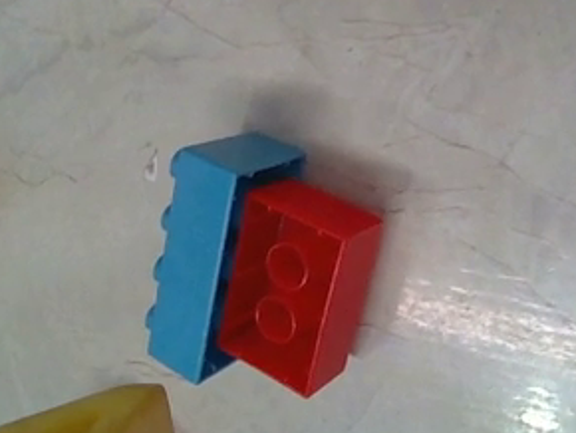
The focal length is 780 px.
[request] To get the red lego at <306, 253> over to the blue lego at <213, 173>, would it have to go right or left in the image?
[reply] left
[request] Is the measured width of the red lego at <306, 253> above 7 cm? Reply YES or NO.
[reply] NO
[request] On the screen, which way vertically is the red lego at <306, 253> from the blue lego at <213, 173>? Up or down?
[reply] down
